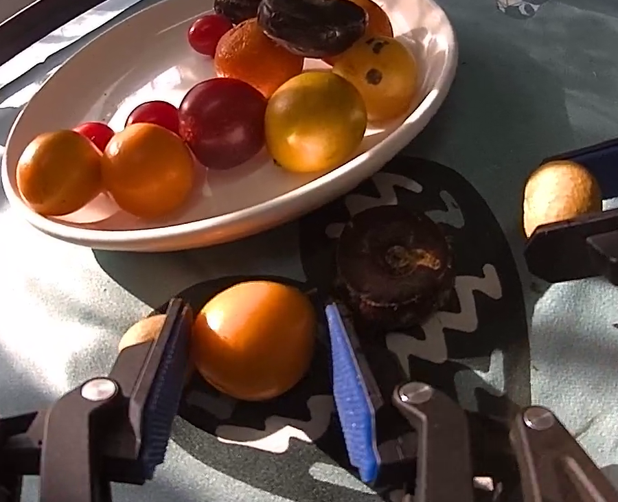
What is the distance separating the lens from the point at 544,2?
0.719 ft

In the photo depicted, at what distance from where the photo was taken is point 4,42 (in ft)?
1.026

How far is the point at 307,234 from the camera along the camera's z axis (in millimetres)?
163

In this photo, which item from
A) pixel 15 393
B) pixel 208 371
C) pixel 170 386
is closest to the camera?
pixel 170 386

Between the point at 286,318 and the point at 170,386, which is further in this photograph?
the point at 286,318

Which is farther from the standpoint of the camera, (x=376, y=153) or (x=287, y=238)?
(x=287, y=238)

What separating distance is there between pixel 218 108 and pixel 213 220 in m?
0.056

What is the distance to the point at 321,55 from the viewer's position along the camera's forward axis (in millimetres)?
166

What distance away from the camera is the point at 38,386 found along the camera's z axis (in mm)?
137

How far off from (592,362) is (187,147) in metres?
0.174

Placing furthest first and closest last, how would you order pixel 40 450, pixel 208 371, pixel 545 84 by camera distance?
1. pixel 545 84
2. pixel 208 371
3. pixel 40 450

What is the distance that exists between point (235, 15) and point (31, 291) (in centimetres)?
20.6

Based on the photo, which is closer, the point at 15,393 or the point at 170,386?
the point at 170,386

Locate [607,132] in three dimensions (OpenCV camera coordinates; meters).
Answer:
(0.145, -0.050, 0.159)

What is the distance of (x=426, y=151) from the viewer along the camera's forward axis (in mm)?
178

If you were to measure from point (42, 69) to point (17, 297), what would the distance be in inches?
11.16

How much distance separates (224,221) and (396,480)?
0.289 ft

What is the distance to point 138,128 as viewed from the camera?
0.154 m

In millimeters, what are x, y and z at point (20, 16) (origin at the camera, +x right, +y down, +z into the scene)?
(-295, -239, 310)

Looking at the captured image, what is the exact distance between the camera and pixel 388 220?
14.0 cm

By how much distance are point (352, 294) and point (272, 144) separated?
6.6 cm

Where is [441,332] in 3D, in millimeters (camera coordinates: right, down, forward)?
(44, 28, 135)

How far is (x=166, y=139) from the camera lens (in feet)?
0.510
